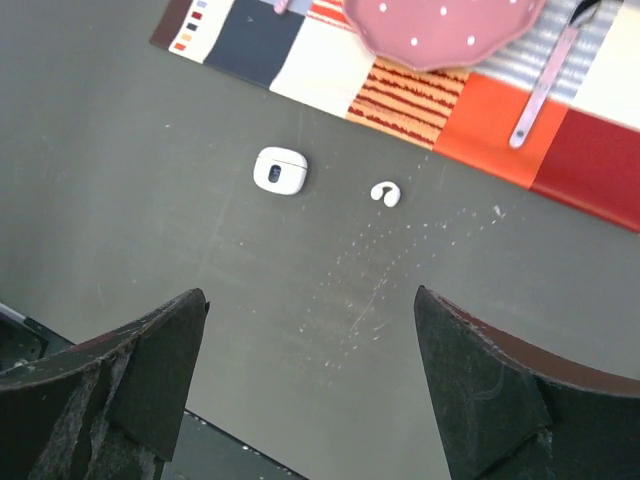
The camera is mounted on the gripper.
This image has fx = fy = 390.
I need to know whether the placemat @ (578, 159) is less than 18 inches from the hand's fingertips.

Yes.

